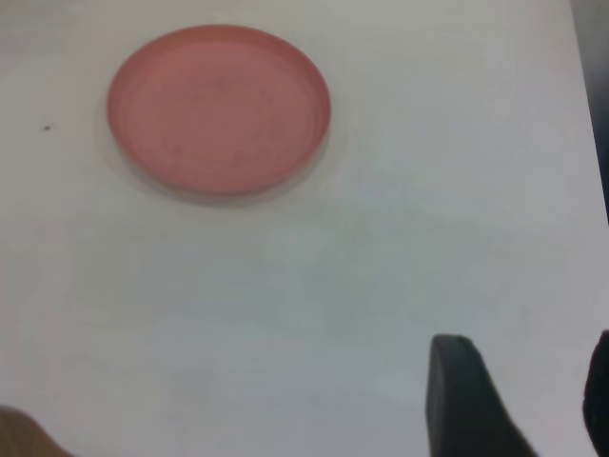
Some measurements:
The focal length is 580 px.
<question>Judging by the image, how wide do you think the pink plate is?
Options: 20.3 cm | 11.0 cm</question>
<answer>20.3 cm</answer>
